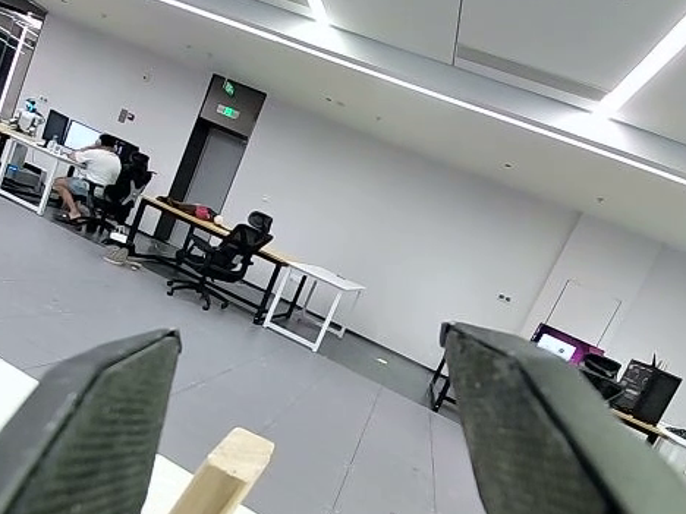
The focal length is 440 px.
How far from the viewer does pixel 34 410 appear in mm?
60

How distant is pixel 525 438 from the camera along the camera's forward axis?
0.067 metres

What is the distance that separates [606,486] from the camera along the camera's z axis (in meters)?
0.053

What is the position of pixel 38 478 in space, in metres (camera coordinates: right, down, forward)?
(-0.037, 0.027, 0.051)

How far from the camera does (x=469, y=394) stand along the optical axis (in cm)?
8.5

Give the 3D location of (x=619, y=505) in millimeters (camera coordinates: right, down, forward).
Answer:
(32, 29, 50)

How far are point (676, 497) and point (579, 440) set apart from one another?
1.1 centimetres

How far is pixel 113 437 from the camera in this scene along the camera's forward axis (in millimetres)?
67

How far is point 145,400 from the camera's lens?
0.079 metres

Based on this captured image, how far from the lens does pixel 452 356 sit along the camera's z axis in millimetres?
94

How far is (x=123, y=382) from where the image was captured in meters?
0.071

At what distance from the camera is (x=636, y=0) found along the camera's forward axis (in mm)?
2219

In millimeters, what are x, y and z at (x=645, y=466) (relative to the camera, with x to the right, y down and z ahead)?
(38, 26, 55)
